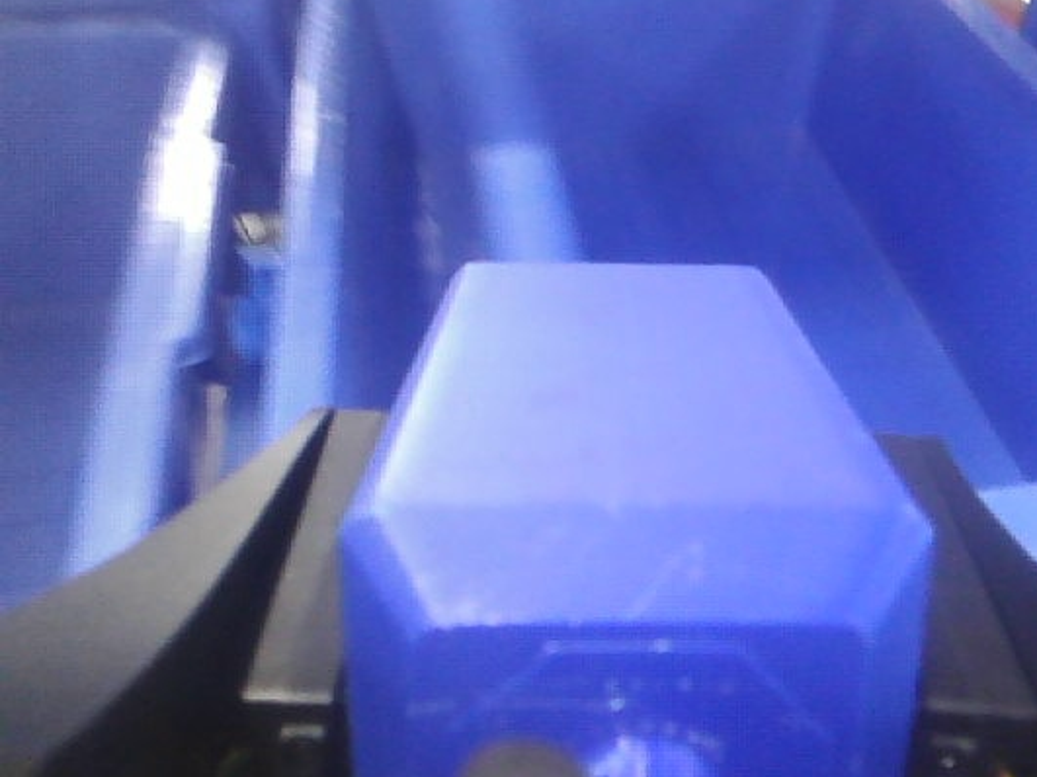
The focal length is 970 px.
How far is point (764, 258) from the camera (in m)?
0.619
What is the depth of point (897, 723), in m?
0.071
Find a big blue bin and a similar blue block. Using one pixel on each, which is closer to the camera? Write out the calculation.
Big blue bin: at (670, 77), depth ~ 68.7 cm
Similar blue block: at (635, 549), depth ~ 7.0 cm
Depths: 7.0 < 68.7
Closer: similar blue block
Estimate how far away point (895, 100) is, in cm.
59.1
